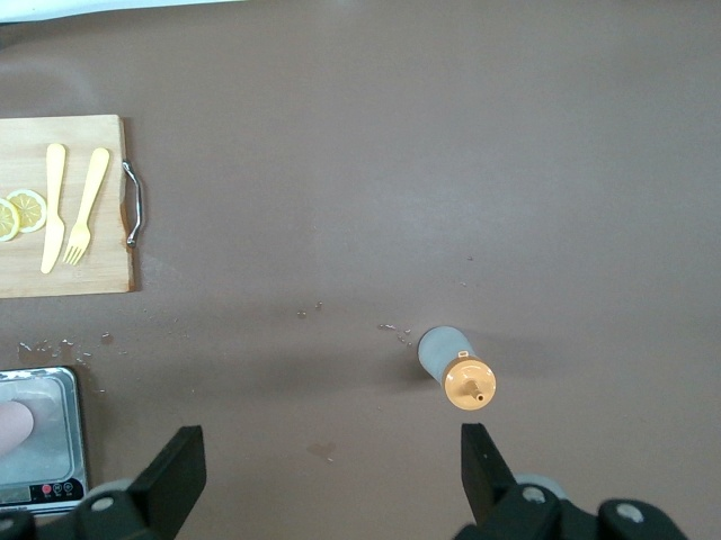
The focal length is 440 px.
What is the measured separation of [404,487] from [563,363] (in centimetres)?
28.4

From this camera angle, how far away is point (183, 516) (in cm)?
13.0

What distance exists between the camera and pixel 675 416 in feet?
2.00

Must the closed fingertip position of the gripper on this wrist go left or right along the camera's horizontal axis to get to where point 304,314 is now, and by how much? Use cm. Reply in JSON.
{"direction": "left", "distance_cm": 7.0}

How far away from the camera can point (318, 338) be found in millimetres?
606

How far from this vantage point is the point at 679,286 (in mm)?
601

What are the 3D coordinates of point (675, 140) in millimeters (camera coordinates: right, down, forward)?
(429, -181, 592)

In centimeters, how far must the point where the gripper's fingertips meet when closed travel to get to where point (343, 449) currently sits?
48.9

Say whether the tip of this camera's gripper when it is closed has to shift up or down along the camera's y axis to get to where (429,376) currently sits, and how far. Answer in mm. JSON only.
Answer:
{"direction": "down", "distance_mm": 86}

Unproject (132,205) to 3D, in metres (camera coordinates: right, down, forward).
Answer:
(-0.315, -0.091, 0.591)

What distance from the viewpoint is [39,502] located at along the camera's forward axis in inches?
23.31

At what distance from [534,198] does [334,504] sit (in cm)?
51.4

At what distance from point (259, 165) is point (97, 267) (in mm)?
258

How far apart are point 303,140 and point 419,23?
0.732 feet

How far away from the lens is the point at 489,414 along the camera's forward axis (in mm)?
611

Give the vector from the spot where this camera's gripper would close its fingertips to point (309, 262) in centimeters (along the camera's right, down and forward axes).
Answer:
(-6.3, -7.2, 43.8)

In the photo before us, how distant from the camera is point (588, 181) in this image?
595 millimetres

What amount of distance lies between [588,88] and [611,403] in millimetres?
439

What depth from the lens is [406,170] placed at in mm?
596

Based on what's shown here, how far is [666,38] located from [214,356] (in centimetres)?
75.6

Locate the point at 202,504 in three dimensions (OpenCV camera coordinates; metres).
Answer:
(-0.230, 0.333, 0.617)

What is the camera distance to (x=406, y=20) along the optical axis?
23.08 inches
